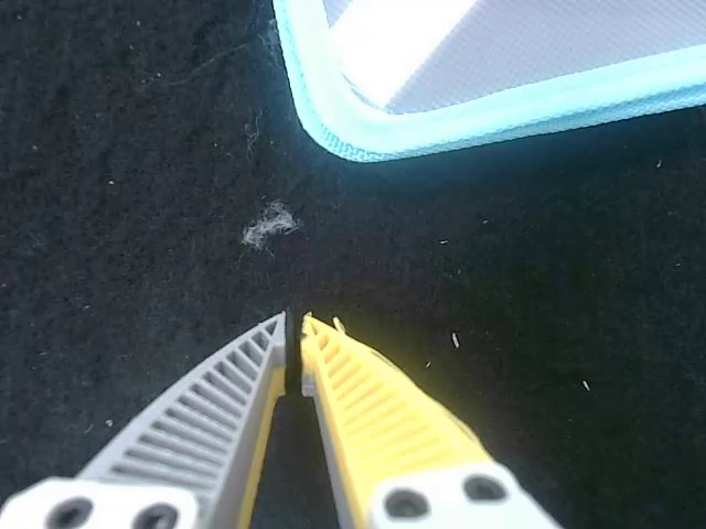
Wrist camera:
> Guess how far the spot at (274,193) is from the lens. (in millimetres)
Approx. 152 millimetres.
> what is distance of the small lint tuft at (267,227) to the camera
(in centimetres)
Approx. 15 centimetres.
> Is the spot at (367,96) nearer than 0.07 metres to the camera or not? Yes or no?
No.
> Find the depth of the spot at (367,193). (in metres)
Approx. 0.15 metres.
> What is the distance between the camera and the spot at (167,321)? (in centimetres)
Approx. 14 centimetres.
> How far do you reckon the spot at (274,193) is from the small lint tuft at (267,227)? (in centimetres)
Approx. 1 centimetre.
